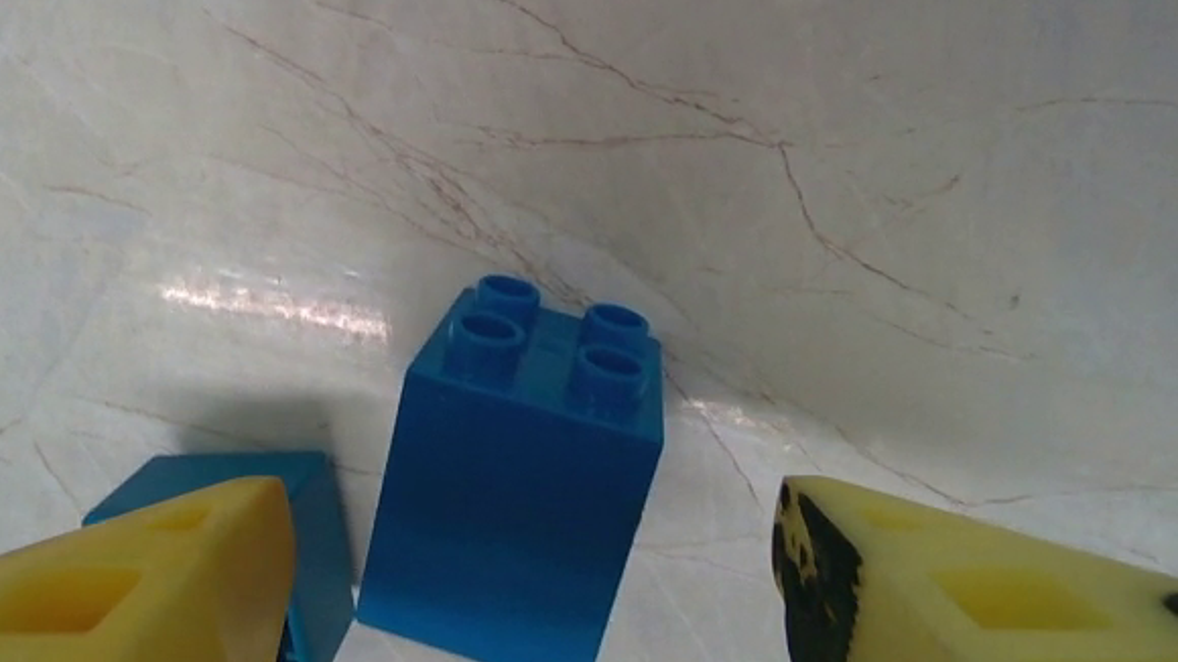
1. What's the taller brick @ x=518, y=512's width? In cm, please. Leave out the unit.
3.1
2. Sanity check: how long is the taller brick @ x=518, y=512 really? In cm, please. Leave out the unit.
4.8
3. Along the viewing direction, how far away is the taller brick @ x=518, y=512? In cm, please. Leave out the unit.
9.6
